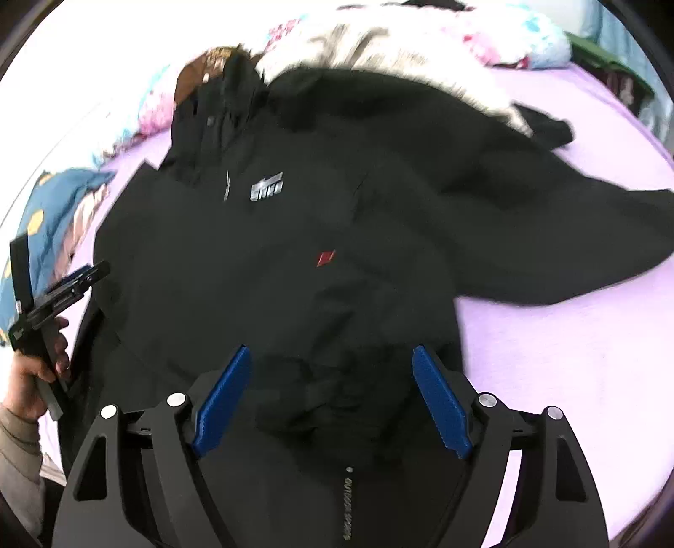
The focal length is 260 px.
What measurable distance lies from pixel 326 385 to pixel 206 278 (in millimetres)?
157

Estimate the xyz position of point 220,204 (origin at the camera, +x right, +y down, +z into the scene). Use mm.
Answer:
(-141, -98, 292)

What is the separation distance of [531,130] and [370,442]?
0.406m

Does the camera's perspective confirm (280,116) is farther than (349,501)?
Yes

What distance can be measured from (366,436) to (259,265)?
6.41 inches

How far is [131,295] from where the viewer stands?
0.252 m

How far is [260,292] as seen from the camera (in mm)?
208

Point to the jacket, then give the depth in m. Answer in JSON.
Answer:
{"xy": [337, 235], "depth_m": 0.211}

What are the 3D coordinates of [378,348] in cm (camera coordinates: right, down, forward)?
(3.0, 4.3, 16.5)

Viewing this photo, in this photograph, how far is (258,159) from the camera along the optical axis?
1.038 feet

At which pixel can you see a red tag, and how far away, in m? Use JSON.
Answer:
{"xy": [325, 258], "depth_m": 0.204}

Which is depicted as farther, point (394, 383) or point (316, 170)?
point (316, 170)

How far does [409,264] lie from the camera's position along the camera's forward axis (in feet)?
0.583

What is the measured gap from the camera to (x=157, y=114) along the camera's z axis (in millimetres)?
586

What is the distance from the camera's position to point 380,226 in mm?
198

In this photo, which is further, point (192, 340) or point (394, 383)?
point (192, 340)

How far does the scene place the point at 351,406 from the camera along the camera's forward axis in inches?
6.10

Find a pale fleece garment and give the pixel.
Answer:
(379, 38)

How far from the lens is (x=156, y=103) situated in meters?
0.553

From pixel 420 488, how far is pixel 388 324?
0.117 metres
